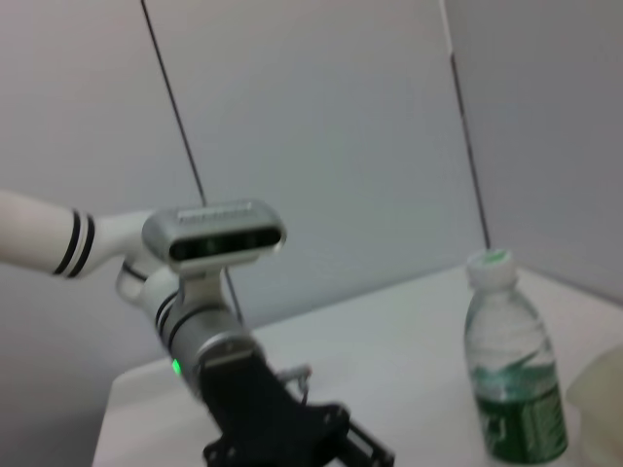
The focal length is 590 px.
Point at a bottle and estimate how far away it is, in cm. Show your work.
Location: (510, 383)
Endpoints: (467, 366), (553, 349)
Size in the image = sqrt((553 - 467)^2 + (366 - 349)^2) = 88 px
True size: about 5.8 cm
Depth = focal length * true size / size in the image = 590 * 5.8 / 88 = 38.9 cm
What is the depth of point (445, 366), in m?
0.620
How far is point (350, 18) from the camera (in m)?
0.823
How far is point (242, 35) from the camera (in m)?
0.804
